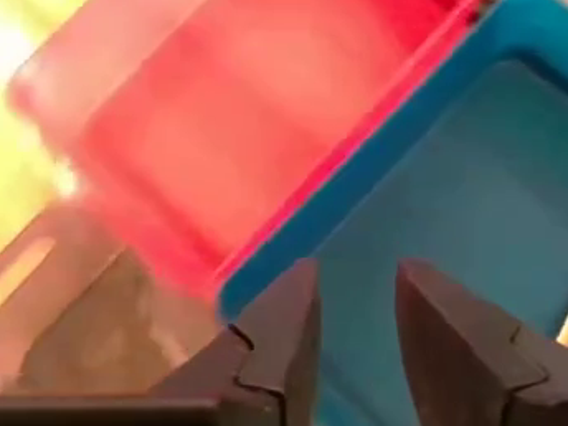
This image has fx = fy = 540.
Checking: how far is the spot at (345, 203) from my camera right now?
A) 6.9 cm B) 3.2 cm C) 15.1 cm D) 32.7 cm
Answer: D
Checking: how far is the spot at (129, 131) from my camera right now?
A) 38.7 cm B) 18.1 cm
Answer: A
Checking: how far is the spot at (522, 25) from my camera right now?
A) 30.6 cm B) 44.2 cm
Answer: A
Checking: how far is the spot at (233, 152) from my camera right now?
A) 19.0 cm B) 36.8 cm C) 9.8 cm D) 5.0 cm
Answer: B
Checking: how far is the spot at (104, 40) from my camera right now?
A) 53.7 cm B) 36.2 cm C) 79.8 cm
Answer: B
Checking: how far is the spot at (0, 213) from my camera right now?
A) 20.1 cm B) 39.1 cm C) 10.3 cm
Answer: B
